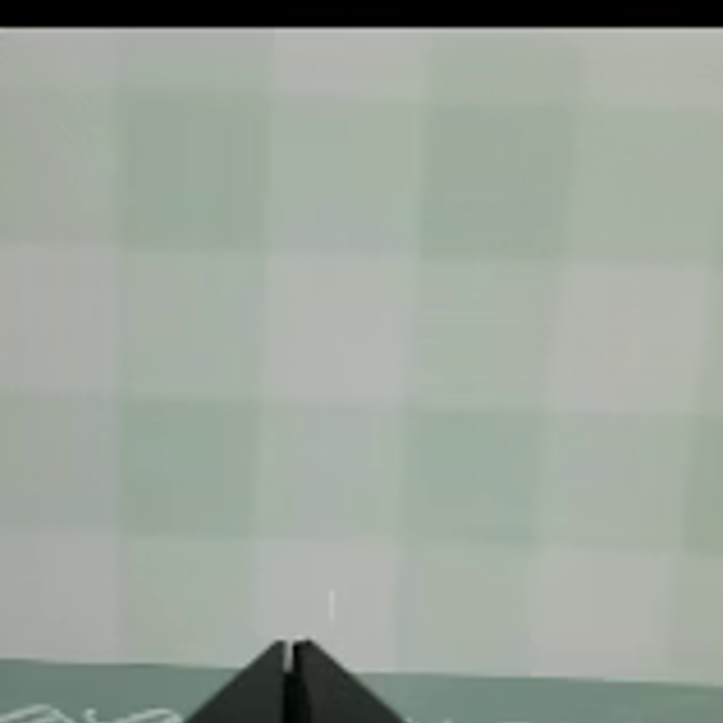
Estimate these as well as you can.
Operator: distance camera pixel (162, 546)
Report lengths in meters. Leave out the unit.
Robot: 0.312
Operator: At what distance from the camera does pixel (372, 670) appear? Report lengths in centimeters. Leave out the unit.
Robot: 32.2
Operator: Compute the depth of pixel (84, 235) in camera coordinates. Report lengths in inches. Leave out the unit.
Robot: 11.7
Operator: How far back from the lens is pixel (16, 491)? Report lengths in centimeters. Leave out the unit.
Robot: 30.6
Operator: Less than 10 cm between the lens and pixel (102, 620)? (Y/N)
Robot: N
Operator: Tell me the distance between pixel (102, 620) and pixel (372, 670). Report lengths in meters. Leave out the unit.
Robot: 0.086
